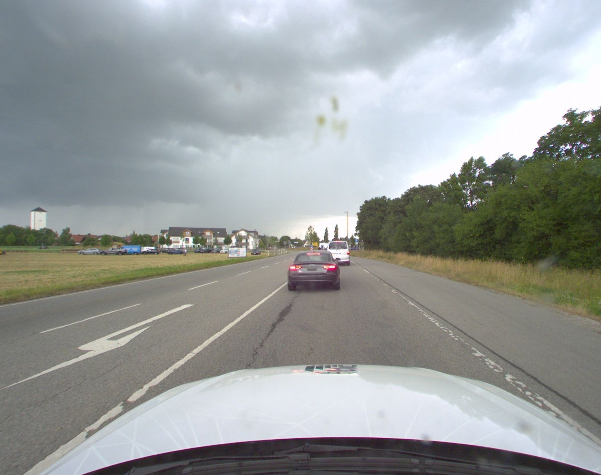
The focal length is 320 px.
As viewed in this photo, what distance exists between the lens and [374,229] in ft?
193

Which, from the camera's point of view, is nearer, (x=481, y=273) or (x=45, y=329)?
(x=45, y=329)

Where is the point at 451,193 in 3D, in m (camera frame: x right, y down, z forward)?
(19.40, -5.52, 39.13)

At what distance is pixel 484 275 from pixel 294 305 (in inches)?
387

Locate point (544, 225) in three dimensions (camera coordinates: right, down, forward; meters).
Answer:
(12.76, -0.63, 15.58)

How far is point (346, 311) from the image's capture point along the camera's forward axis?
7.33 m

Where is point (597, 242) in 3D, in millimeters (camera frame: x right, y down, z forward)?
(14976, 275, 14746)

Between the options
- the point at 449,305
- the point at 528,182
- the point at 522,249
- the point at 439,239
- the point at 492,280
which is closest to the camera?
the point at 449,305

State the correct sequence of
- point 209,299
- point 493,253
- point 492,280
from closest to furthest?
point 209,299
point 492,280
point 493,253

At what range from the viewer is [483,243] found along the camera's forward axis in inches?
915

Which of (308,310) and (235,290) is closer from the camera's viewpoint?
(308,310)

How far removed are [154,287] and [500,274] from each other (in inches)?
570

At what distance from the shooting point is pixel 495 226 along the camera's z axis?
76.7 ft

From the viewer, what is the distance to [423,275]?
16567mm

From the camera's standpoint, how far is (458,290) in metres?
10.6

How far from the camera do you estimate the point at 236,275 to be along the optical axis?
18.6m

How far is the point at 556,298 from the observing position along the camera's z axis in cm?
851

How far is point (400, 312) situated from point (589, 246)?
14025 mm

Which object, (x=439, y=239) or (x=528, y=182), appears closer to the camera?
(x=528, y=182)

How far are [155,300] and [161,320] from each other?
3217 millimetres

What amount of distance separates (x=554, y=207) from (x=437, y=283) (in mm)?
12517

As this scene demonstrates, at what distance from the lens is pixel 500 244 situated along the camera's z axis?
23.4 meters

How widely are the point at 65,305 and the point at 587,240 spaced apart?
72.6 ft
